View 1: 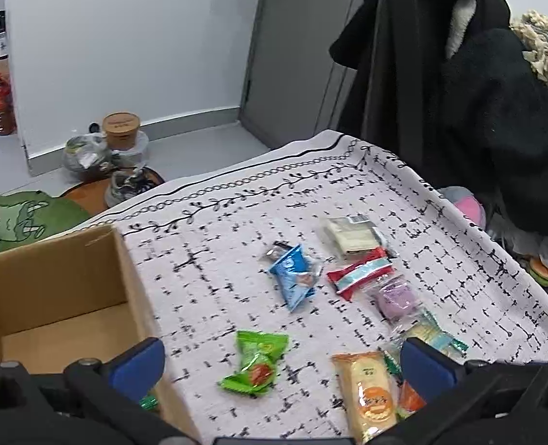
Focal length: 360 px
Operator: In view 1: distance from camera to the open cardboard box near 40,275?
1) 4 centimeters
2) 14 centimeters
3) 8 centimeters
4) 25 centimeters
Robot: 4) 25 centimeters
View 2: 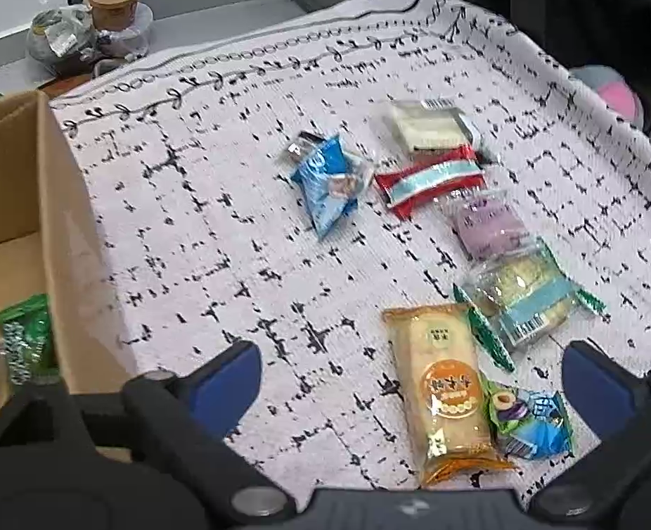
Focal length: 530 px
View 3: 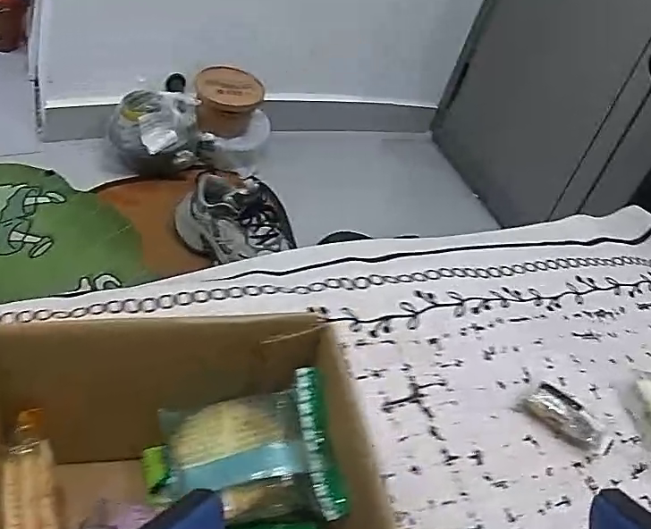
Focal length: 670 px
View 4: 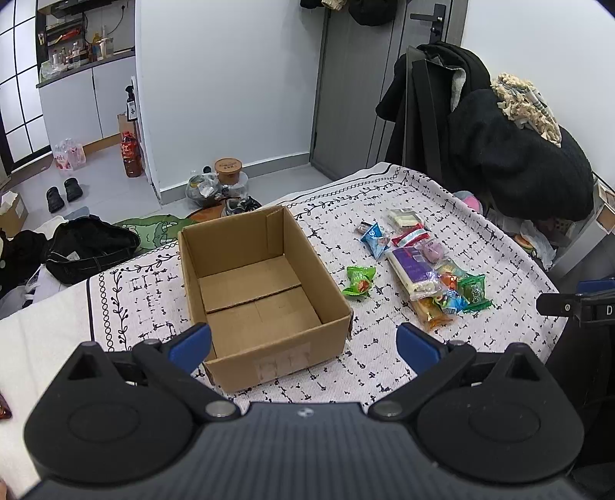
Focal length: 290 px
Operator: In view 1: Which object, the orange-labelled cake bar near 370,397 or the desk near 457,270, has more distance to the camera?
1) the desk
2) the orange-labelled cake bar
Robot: 1) the desk
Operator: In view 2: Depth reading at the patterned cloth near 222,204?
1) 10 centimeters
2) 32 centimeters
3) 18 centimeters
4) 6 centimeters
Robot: 2) 32 centimeters
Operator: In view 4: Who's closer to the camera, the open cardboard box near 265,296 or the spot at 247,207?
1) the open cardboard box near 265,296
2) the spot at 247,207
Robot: 1) the open cardboard box near 265,296
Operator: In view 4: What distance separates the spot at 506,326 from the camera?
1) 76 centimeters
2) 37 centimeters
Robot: 2) 37 centimeters
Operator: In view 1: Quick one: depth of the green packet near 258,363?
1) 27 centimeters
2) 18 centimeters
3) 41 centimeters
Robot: 1) 27 centimeters
